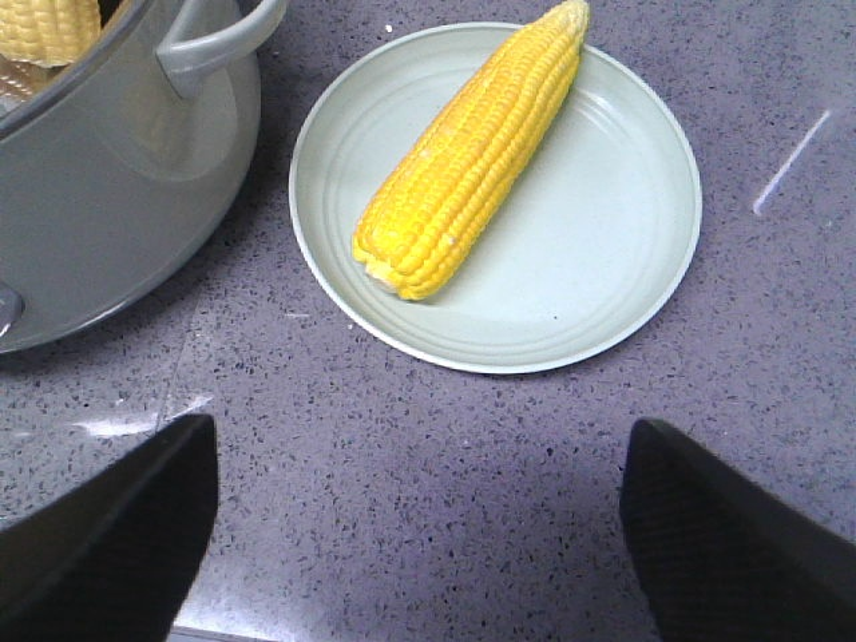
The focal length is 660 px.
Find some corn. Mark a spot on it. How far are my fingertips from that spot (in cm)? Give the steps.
Where the fingertips would meet: pixel (430, 465), depth ≈ 12.0 cm
Corn: pixel (420, 226), depth ≈ 28.6 cm
Forward = object depth - fingertip depth = 28.6 - 12.0 = 16.6 cm
Right of the fingertips ≈ -0.4 cm
Down from the fingertips ≈ -6.2 cm
Straight-line distance = √(forward² + right² + down²) = √(16.6² + (-0.4)² + (-6.2)²) = 17.7 cm
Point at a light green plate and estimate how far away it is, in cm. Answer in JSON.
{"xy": [586, 248], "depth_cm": 32.7}
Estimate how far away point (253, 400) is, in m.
0.303
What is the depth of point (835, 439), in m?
0.301
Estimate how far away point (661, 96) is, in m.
0.379
